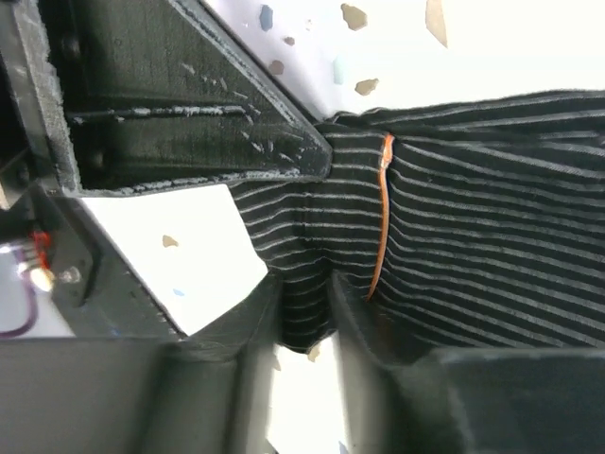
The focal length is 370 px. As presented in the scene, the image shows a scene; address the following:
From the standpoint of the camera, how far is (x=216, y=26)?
101 mm

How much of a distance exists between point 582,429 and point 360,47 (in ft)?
0.44

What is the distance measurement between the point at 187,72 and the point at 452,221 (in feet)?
0.30

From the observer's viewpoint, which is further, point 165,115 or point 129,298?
point 129,298

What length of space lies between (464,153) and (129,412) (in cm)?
11.0

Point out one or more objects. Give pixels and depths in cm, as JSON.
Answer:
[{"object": "striped cloth", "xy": [473, 236], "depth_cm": 11.9}]

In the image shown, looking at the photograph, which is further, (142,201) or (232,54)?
(142,201)

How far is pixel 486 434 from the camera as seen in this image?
0.03 metres

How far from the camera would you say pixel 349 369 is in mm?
92

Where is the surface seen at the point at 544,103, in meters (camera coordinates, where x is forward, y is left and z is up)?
(0.107, -0.068, 0.038)

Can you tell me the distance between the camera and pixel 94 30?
0.10m

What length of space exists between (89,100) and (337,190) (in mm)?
80

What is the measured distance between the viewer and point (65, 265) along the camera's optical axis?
0.30m

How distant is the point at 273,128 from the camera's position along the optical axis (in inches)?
4.74

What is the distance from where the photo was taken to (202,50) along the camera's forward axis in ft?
0.34

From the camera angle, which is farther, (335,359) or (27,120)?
(335,359)

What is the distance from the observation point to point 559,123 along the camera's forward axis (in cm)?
10.6

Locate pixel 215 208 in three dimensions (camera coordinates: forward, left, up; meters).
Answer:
(0.200, 0.051, 0.013)
